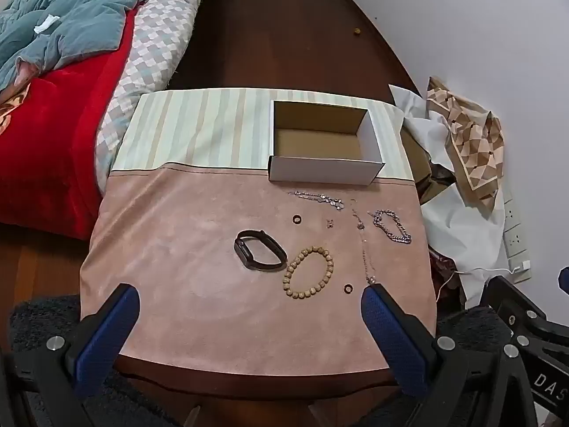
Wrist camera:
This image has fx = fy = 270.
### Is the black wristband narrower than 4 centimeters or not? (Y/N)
N

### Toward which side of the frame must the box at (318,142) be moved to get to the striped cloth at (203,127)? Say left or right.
left

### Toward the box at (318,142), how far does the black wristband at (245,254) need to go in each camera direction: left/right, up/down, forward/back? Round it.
right by 13 centimeters, up by 19 centimeters and forward by 9 centimeters

